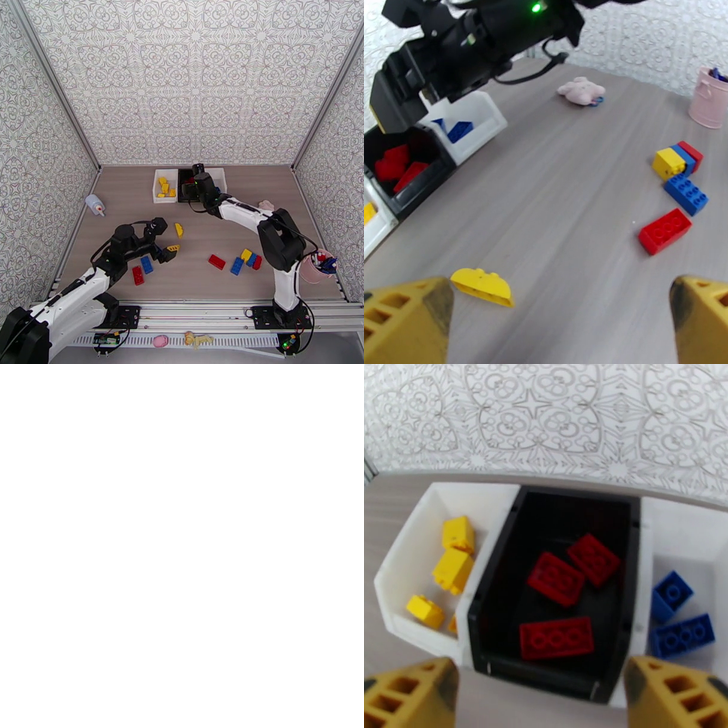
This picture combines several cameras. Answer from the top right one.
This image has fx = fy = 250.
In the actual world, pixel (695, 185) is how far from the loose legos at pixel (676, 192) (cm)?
Straight line: 5.6 cm.
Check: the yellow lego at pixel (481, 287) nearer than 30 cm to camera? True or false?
True.
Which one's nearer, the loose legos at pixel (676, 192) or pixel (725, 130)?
The loose legos at pixel (676, 192).
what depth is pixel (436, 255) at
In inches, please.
Pixel (436, 255) sits about 10.7 in away.
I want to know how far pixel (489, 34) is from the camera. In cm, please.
The depth is 15.3 cm.
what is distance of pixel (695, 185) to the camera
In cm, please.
It's 33.9 cm away.
